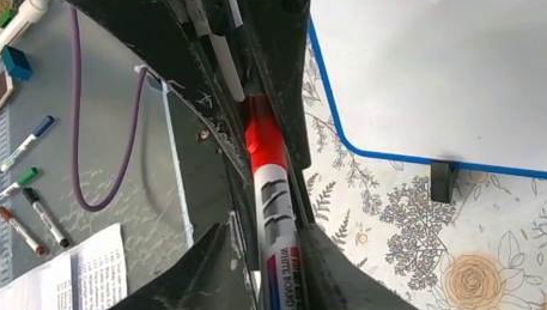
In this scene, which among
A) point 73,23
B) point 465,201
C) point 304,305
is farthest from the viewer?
point 73,23

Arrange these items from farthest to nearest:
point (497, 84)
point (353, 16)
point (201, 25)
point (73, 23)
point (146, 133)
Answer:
point (73, 23) > point (146, 133) > point (353, 16) > point (497, 84) > point (201, 25)

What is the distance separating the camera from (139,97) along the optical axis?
2.044 ft

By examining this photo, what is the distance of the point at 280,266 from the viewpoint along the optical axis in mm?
128

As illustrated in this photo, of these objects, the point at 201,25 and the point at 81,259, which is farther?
the point at 81,259

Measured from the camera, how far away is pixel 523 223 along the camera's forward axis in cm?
35.2

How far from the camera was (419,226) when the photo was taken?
0.394 metres

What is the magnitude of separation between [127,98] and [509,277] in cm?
47.9

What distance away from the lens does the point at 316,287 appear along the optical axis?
0.100 m

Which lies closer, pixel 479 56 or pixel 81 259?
pixel 479 56

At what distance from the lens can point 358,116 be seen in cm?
39.1

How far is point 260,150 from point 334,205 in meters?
0.287

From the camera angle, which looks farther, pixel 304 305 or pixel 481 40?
pixel 481 40

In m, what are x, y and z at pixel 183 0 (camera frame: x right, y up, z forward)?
(-0.024, 0.041, 0.140)

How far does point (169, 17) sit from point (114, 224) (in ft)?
1.674

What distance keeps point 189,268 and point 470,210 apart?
0.315 meters

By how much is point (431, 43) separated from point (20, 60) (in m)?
0.715

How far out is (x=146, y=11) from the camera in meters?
0.123

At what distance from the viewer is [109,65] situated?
27.12 inches

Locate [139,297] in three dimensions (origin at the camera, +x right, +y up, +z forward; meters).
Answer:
(-0.024, -0.025, 0.090)

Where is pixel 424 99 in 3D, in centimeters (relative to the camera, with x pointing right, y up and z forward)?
(10.1, 3.7, 34.8)

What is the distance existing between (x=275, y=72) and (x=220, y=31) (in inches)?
0.99

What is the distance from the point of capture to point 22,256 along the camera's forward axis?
697 mm
